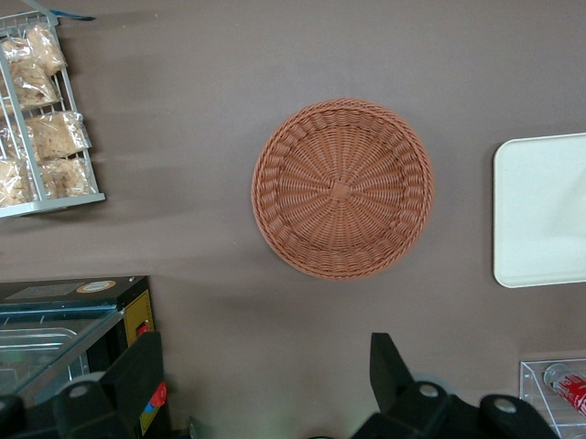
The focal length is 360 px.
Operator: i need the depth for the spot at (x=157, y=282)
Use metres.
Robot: 0.668
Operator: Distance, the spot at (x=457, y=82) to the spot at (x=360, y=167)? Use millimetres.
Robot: 217
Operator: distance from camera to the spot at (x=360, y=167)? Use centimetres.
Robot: 61.0
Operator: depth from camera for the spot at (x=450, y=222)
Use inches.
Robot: 25.1
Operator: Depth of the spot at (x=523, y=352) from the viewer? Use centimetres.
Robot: 67.4
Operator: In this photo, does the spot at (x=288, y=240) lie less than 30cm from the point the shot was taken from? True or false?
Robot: False.
